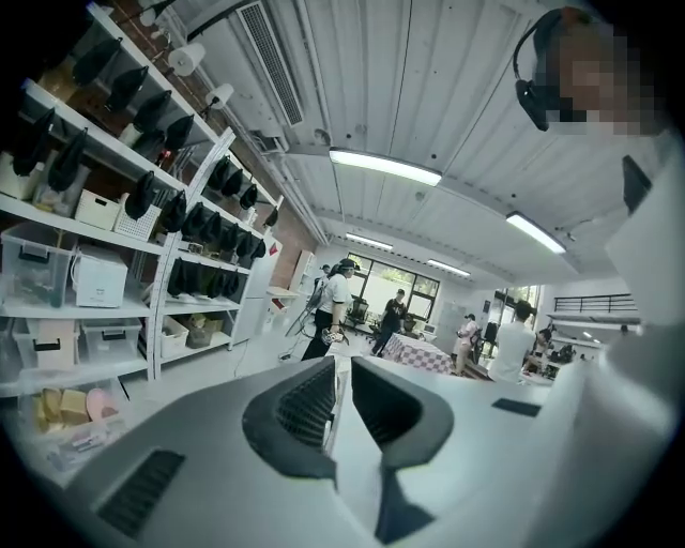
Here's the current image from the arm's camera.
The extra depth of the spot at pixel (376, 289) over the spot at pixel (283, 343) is 2.3 m.
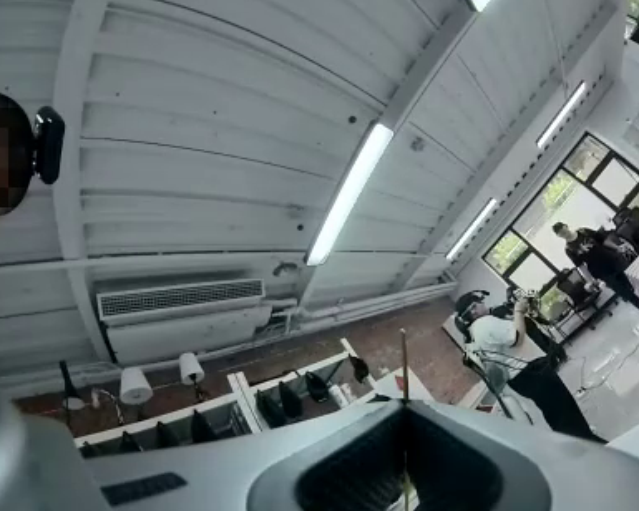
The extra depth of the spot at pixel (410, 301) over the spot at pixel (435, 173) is 1.6 m.
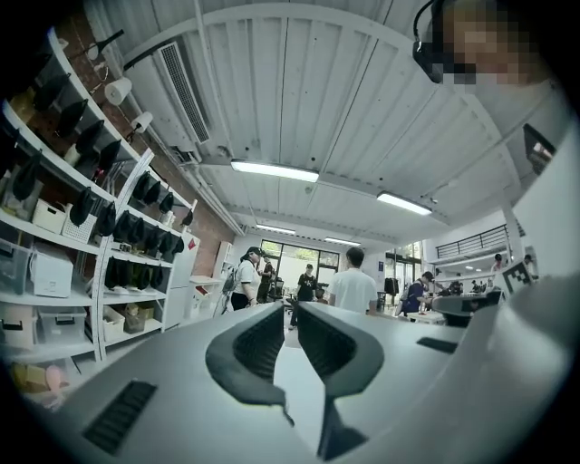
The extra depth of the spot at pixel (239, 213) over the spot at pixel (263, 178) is 1.5 m.
